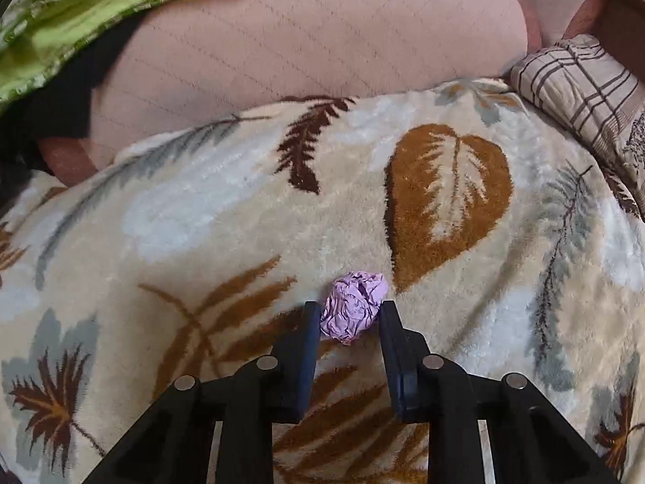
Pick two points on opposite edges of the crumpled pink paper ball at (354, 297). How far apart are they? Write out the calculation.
Physical size ≈ 3.3 cm
Edges: (338, 341), (365, 271)
Apparent size = √((365 − 338)² + (341 − 271)²) = 75 px
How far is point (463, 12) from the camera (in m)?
0.242
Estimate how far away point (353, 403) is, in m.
0.106
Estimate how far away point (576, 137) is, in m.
0.263
